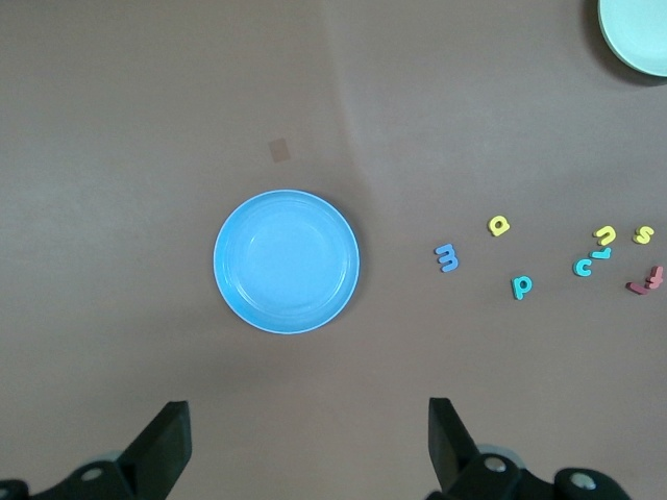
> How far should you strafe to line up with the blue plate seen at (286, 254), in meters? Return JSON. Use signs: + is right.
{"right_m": -0.062}
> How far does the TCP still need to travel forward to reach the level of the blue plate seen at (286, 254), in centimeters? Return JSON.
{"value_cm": 40.7}
